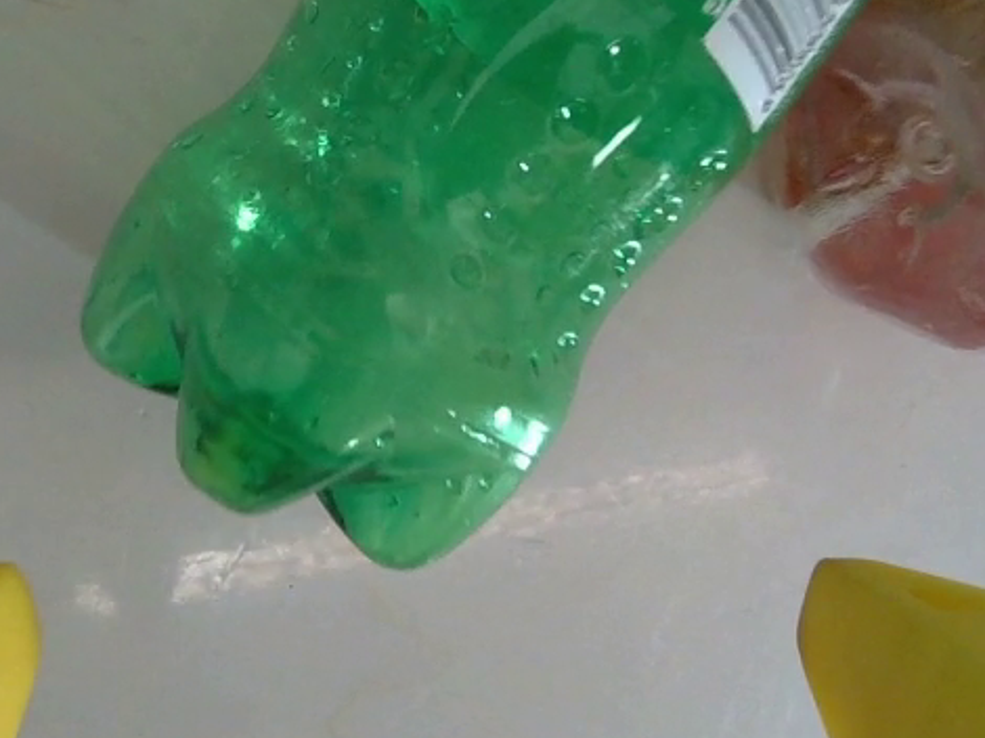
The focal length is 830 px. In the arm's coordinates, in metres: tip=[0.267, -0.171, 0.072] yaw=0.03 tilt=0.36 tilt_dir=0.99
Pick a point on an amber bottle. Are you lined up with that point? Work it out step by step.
Amber bottle: at (937, 196)
Spot straight below the gripper: (400, 565)
Offset right in the image ≈ 0.077 m
Offset up in the image ≈ 0.044 m
Image right, in the arm's axes = (cos(yaw), sin(yaw)) = (cos(0.03), sin(0.03)) = (1.000, 0.030)
Image up, in the arm's axes = (-sin(yaw), cos(yaw)) = (-0.030, 1.000)
Move = offset right × image right + offset up × image up = 0.077 × (1.000, 0.030) + 0.044 × (-0.030, 1.000) = (0.076, 0.046) m
New position = tip + move = (0.267, -0.171) + (0.076, 0.046) = (0.343, -0.125) m
Length of the move = √(0.076² + 0.046²) = 0.089 m
Lined up (within 0.02 m)? 0.089 ≥ 0.02, so no
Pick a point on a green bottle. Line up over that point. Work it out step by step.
Green bottle: at (422, 216)
Spot straight below the gripper: (400, 565)
Offset right in the image ≈ 0.000 m
Offset up in the image ≈ 0.044 m
Image right, in the arm's axes = (cos(yaw), sin(yaw)) = (cos(0.03), sin(0.03)) = (1.000, 0.030)
Image up, in the arm's axes = (-sin(yaw), cos(yaw)) = (-0.030, 1.000)
Move = offset right × image right + offset up × image up = 0.000 × (1.000, 0.030) + 0.044 × (-0.030, 1.000) = (-0.001, 0.044) m
New position = tip + move = (0.267, -0.171) + (-0.001, 0.044) = (0.266, -0.127) m
Length of the move = √((-0.001)² + 0.044²) = 0.044 m
Lined up before moving (within 0.02 m)? 0.044 ≥ 0.02, so no
